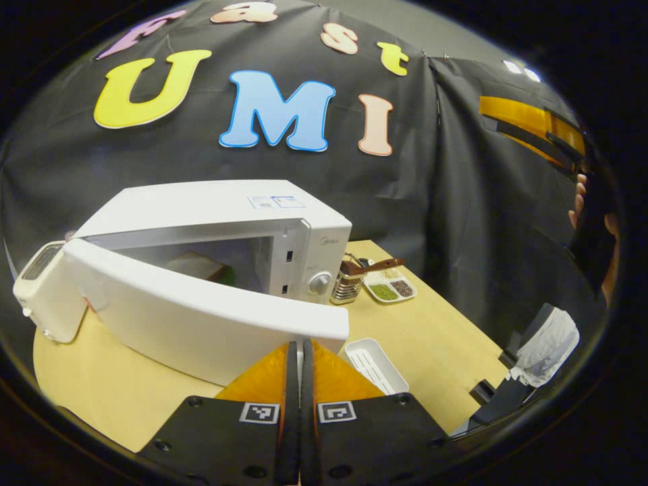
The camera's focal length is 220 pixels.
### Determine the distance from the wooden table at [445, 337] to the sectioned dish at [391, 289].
0.237 m.

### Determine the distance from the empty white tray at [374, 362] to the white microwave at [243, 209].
0.407 m.

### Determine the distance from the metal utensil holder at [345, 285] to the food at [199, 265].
0.342 m.

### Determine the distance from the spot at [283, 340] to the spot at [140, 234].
0.235 m.

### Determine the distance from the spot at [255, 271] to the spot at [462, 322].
0.634 m.

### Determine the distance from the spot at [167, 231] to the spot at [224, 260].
0.237 m.

